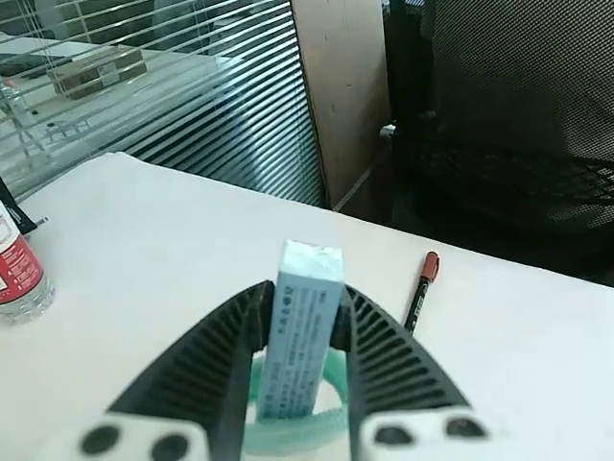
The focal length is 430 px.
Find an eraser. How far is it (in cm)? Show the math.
Location: (305, 327)
Opposite edges: (271, 329), (329, 339)
Size in the image = sqrt((329 - 271)^2 + (339 - 329)^2) = 59 px
Physical size ≈ 1.7 cm
Distance = focal length * physical size / size in the image = 430 * 1.7 / 59 = 12.4 cm
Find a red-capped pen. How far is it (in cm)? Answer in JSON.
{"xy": [419, 289], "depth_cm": 42.1}
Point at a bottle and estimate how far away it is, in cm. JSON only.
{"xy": [19, 269], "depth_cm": 41.4}
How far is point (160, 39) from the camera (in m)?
0.856
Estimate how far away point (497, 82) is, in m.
0.642
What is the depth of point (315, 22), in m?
1.156
